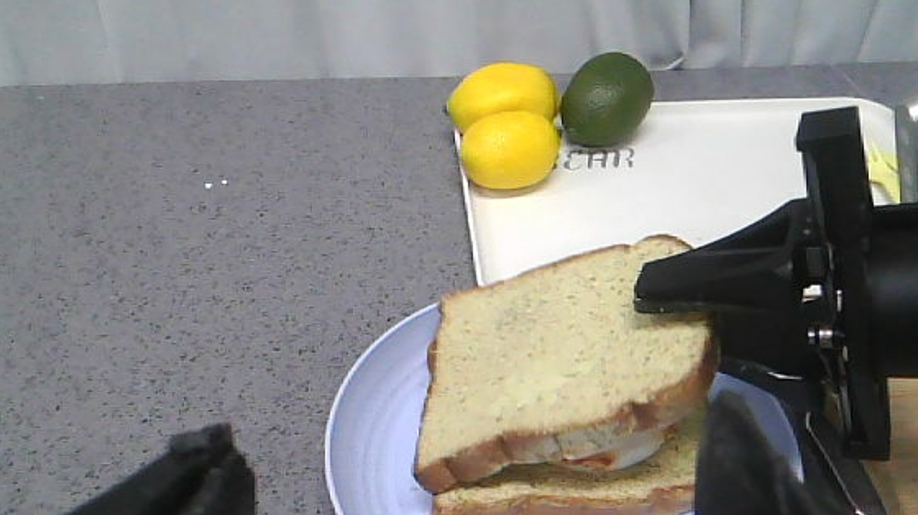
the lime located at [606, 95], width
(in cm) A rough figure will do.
7
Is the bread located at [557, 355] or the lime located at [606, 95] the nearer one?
bread
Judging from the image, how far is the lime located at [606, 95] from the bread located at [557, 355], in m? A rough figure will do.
0.31
